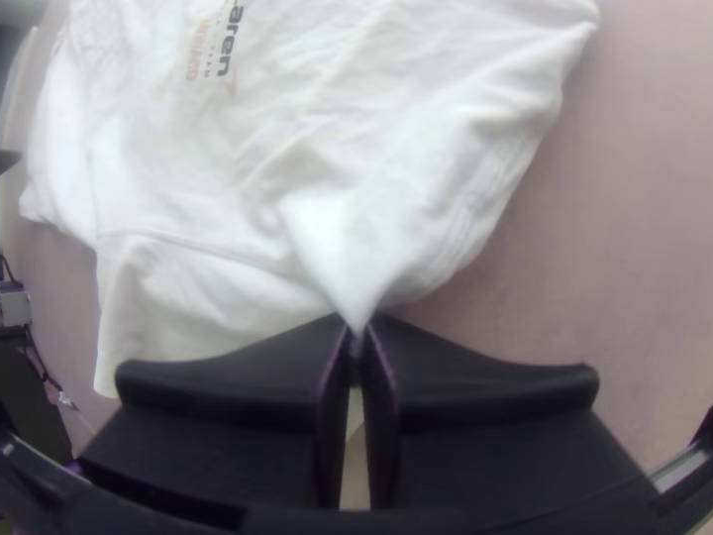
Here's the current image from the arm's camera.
depth of the shoulder at pixel (349, 263)
In cm, please. Tell me briefly. Roughly 10.6 cm.
depth of the spot at (84, 133)
In cm, please. Tell me briefly. Roughly 20.0 cm.
depth of the spot at (533, 64)
In cm, please. Tell me briefly. Roughly 8.8 cm.
depth of the spot at (184, 221)
In cm, please. Tell me briefly. Roughly 13.9 cm.
depth of the spot at (126, 274)
In cm, please. Tell me briefly. Roughly 13.8 cm.
depth of the spot at (252, 123)
In cm, please. Tell me briefly. Roughly 13.1 cm.
How far away does the spot at (455, 220) sit from the point where this was shot in cm? Tell me briefly. It's roughly 10.0 cm from the lens.
Depth estimate for the spot at (543, 297), please. In cm, please. Tell me briefly. 11.8 cm or so.
